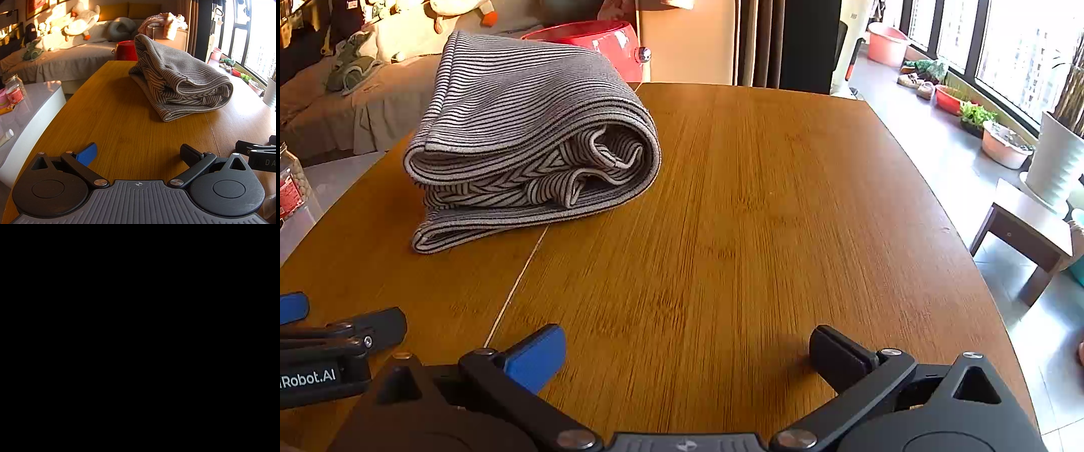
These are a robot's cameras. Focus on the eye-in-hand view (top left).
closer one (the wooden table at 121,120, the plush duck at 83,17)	wooden table
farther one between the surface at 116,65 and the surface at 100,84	surface at 116,65
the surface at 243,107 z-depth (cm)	24
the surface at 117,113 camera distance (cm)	21
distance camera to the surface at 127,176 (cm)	13
